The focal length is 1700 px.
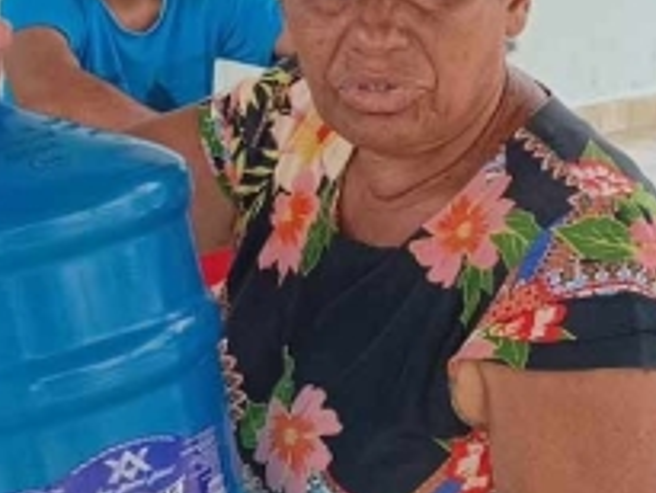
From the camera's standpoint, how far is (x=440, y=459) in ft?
4.29

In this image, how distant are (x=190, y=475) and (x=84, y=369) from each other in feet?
0.37

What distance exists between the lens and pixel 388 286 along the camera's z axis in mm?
1369

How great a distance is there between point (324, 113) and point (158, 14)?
192cm

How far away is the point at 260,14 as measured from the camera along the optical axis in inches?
132

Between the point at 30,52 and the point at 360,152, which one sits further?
the point at 30,52

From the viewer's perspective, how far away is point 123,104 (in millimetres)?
2495

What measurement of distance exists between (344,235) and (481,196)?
0.16 meters

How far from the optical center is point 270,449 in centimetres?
141

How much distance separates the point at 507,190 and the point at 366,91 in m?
0.14

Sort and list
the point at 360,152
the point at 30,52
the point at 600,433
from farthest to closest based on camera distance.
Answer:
the point at 30,52, the point at 360,152, the point at 600,433

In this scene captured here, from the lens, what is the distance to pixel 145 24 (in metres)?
3.25

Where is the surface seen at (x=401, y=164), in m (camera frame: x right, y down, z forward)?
(0.06, -0.07, 1.42)

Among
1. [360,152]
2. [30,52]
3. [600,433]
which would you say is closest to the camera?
[600,433]

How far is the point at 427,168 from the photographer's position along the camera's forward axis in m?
1.40

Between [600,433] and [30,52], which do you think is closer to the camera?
[600,433]

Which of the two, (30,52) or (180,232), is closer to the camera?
(180,232)

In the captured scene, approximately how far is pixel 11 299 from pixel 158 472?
156 millimetres

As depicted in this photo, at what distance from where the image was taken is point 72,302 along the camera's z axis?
3.80 feet

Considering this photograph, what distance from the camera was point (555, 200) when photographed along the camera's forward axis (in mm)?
1301

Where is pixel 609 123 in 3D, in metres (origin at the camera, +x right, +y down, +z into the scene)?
(1.08, -0.47, 6.62)

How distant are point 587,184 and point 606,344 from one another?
150 mm

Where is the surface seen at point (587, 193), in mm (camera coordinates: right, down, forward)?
(196, -40, 1296)
